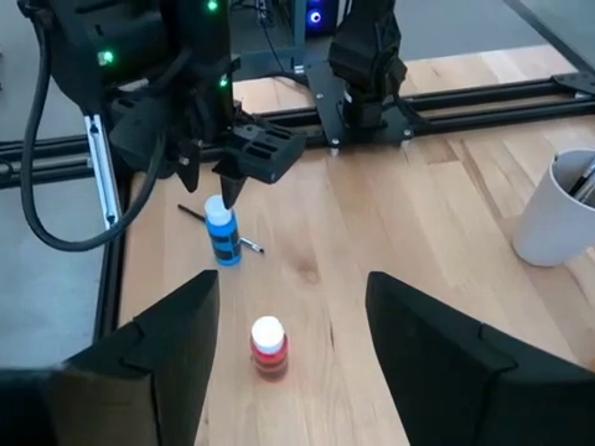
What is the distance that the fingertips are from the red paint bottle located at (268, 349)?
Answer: 24.7 centimeters
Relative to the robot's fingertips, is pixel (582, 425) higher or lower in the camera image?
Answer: lower
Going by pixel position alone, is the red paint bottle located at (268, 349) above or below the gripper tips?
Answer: below
